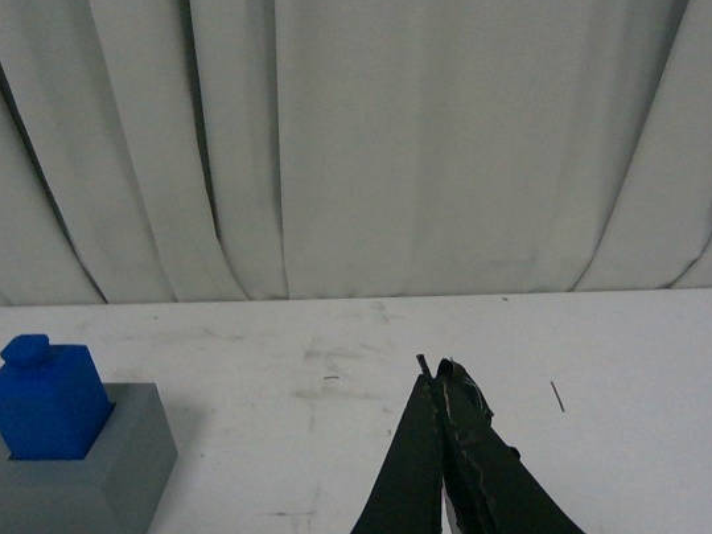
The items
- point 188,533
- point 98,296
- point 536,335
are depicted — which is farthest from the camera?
point 98,296

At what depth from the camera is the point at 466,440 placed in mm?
78

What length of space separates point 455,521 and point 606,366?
487 mm

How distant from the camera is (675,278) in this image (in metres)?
0.605

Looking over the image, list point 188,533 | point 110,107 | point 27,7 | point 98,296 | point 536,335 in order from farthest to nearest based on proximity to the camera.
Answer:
point 98,296 > point 536,335 > point 110,107 > point 27,7 > point 188,533

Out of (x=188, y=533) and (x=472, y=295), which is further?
(x=472, y=295)

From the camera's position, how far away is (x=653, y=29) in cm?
45.5

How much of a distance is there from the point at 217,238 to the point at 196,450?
0.697ft

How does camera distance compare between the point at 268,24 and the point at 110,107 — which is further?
the point at 110,107

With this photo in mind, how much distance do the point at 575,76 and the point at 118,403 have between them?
0.459 meters

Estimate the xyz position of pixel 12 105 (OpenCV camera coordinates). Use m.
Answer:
(-0.309, -0.146, 0.477)

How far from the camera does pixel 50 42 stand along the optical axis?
43.4 centimetres

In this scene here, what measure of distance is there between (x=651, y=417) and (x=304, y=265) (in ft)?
1.190

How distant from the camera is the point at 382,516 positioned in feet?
0.216

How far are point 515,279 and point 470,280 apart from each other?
2.05 inches

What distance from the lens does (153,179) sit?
1.622ft

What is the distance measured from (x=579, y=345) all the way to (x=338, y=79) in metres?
0.354

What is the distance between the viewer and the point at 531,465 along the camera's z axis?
0.413 m

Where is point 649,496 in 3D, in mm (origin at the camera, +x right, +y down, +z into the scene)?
(220, 172, 386)

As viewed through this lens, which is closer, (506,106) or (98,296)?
(506,106)

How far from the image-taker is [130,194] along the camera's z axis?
1.703ft

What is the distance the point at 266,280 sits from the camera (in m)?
0.589

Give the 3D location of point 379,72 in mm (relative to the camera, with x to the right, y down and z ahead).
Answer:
(20, -167, 449)
